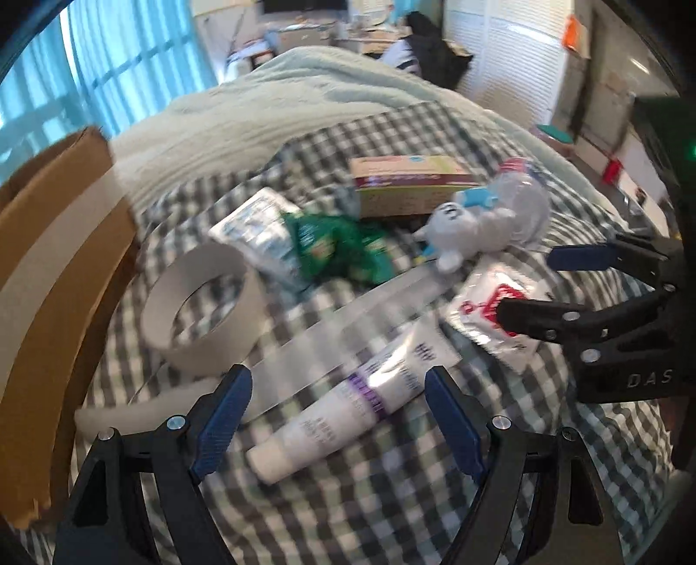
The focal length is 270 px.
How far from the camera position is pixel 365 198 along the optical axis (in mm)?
198

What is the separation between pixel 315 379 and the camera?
132 millimetres

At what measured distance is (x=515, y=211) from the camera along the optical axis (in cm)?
16.3

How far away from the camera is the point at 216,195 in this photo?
23.4cm

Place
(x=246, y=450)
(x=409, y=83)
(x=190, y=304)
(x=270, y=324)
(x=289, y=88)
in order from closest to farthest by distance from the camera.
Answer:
1. (x=246, y=450)
2. (x=270, y=324)
3. (x=190, y=304)
4. (x=409, y=83)
5. (x=289, y=88)

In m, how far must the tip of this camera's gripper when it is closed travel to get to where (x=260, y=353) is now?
0.043

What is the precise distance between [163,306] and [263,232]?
94mm

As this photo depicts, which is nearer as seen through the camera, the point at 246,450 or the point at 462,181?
the point at 246,450

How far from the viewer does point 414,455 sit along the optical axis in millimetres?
119

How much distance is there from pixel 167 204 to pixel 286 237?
0.144 meters

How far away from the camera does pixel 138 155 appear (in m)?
0.301

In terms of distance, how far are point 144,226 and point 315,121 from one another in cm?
22.1

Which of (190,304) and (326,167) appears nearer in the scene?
(190,304)

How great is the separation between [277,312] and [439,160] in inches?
8.03

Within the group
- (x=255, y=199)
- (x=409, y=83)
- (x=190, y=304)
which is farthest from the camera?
(x=409, y=83)

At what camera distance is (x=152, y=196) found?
0.232m

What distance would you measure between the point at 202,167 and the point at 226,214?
86 millimetres

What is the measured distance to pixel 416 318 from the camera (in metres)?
0.152

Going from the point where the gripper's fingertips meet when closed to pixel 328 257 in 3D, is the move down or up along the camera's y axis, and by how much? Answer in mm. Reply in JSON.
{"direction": "up", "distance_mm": 60}

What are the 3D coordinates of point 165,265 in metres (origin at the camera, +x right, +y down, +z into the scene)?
(-0.137, -0.025, 0.180)

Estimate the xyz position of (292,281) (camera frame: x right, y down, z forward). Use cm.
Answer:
(-3.2, -1.1, 18.2)

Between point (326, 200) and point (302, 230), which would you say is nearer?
point (302, 230)

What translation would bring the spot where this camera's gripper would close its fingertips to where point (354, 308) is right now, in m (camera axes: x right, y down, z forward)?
(0.009, -0.028, 0.026)

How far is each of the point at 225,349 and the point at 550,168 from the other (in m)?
0.452

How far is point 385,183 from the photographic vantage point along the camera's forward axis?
19.3 centimetres

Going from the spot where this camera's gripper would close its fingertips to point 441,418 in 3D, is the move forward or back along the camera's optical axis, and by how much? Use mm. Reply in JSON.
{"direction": "back", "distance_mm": 42}

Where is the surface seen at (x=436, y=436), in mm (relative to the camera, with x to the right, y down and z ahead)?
(52, 74, 123)
